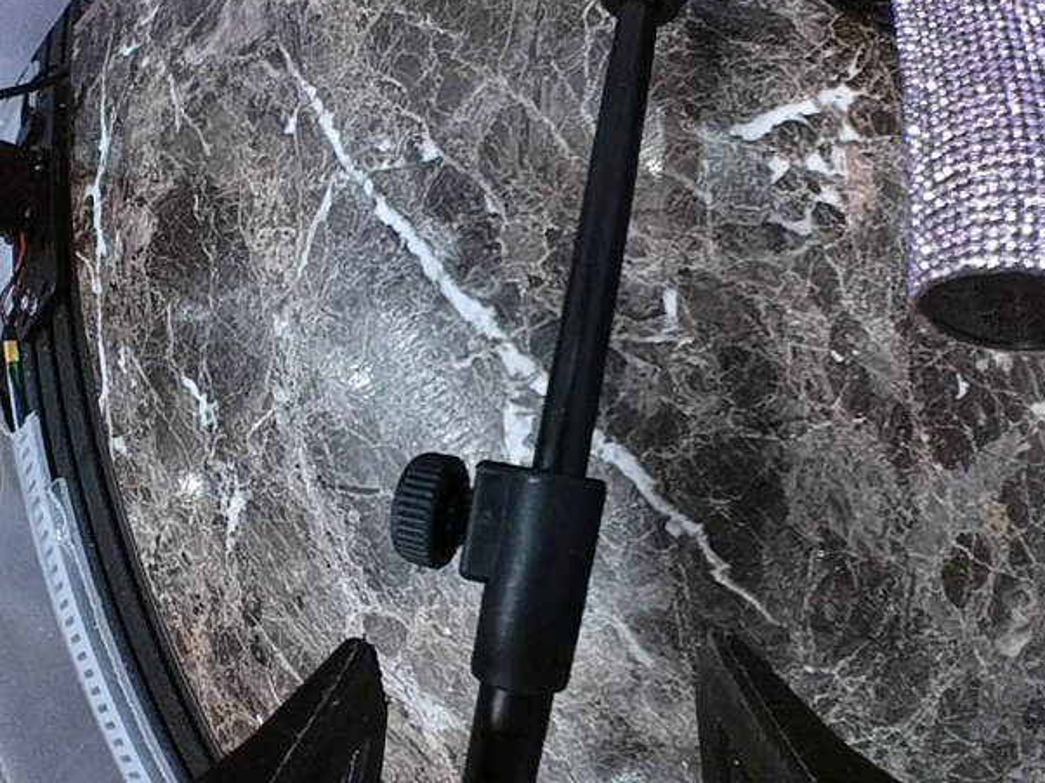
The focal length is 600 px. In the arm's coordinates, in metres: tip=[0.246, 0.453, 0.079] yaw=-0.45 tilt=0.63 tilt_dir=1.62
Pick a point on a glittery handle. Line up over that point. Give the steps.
Glittery handle: pixel (1004, 118)
Where the gripper would land: (542, 670)
Error right in the image ≈ 0.076 m
Error up in the image ≈ 0.084 m
Image right, in the arm's axes = (cos(yaw), sin(yaw)) = (cos(-0.45), sin(-0.45)) = (0.900, -0.435)
Image up, in the arm's axes = (-sin(yaw), cos(yaw)) = (0.435, 0.900)
Move = error right · image right + error up · image up = 0.076 · (0.900, -0.435) + 0.084 · (0.435, 0.900) = (0.105, 0.043) m
Goal = tip + move = (0.246, 0.453) + (0.105, 0.043) = (0.351, 0.496) m
Length of the move = √(0.105² + 0.043²) = 0.113 m
Already lined up (within 0.02 m)? 0.113 ≥ 0.02, so no
